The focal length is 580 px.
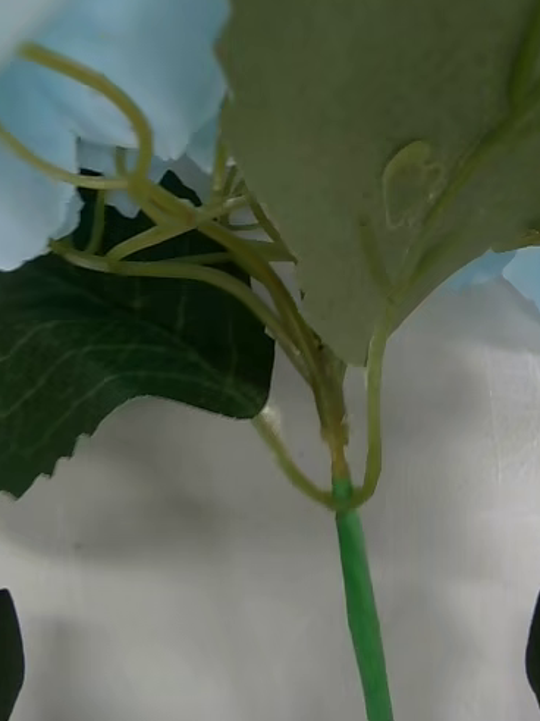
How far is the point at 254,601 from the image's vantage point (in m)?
0.122

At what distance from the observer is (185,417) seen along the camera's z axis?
4.94 inches

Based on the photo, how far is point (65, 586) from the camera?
12.2cm

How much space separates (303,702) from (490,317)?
89 mm

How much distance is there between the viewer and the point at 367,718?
120mm

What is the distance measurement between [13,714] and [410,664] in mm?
81

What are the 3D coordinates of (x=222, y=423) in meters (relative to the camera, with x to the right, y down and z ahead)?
(-0.010, 0.013, 0.125)

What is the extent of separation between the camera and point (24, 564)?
12.2cm

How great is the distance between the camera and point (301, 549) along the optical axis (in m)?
0.123

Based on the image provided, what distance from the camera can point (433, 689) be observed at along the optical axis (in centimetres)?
12.1

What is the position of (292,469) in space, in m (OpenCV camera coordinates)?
(0.005, 0.023, 0.124)

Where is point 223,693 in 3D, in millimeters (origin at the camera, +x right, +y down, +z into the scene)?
(-9, 67, 120)

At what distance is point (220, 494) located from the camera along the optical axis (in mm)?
124

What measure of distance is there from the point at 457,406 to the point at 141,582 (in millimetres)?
76

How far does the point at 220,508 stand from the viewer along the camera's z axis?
0.406ft

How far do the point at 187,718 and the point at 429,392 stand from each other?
0.083m

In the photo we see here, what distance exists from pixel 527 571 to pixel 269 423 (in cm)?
6.2

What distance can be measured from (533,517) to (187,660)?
7.8 cm
